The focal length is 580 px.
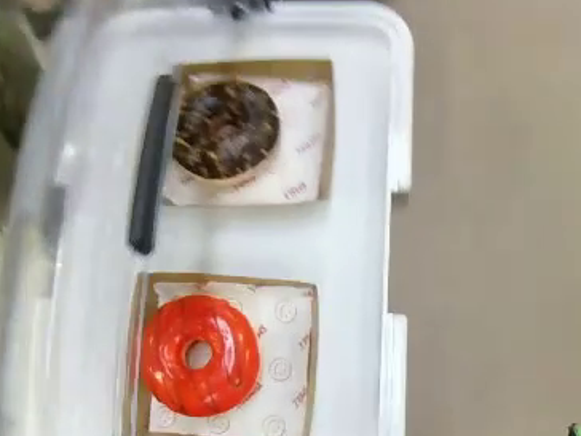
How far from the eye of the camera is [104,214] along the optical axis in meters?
0.47

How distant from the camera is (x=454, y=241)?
474 millimetres

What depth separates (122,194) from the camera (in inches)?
18.58

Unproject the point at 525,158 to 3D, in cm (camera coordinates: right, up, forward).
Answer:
(21.4, 5.8, 50.1)

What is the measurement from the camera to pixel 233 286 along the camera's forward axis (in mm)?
444

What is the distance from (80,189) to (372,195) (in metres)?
0.24

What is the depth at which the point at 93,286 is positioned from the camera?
0.45 meters

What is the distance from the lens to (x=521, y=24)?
547mm

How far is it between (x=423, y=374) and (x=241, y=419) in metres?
0.15

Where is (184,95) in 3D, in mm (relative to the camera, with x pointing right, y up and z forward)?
(-89, 104, 477)

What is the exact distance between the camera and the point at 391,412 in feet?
1.33

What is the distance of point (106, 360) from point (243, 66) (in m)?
0.27

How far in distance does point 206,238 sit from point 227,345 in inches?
3.81

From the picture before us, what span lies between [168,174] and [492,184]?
279mm

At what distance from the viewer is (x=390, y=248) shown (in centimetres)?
46.9

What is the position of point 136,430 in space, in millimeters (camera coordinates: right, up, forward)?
(-118, -155, 405)

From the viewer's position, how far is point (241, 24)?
52.3cm

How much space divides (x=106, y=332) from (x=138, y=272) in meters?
0.05
